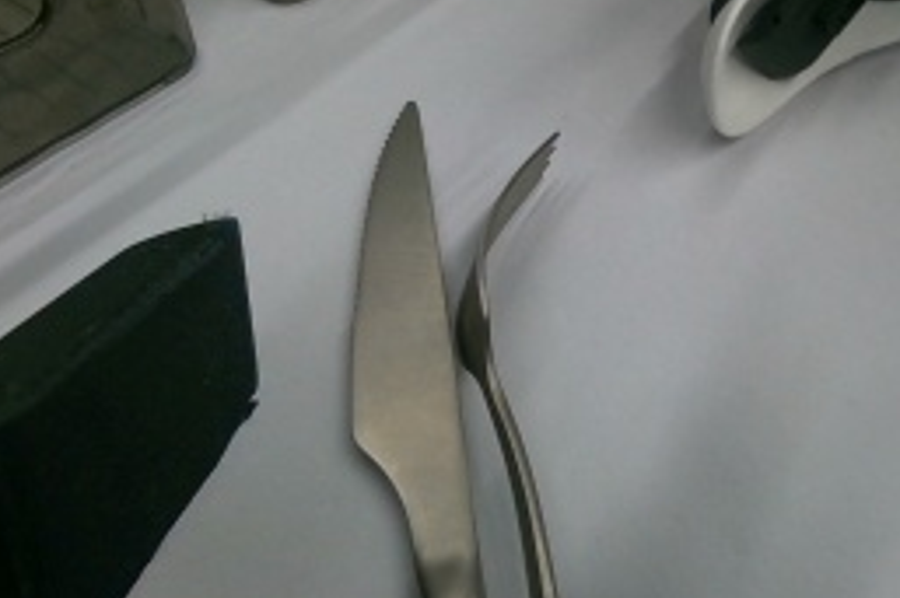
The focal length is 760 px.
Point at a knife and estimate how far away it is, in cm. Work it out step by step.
Location: (407, 389)
Endpoints: (354, 368), (454, 356)
Span in pixels = sqrt((454 - 354)^2 + (368 - 356)^2) = 101 px
Physical span ≈ 2.0 cm
Distance from the camera = focal length * physical span / span in pixels = 760 * 2.0 / 101 = 15.0 cm
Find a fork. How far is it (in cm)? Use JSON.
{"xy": [474, 316], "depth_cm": 16.2}
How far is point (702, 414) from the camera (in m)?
0.16
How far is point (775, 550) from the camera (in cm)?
14.1
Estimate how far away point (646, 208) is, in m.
0.20
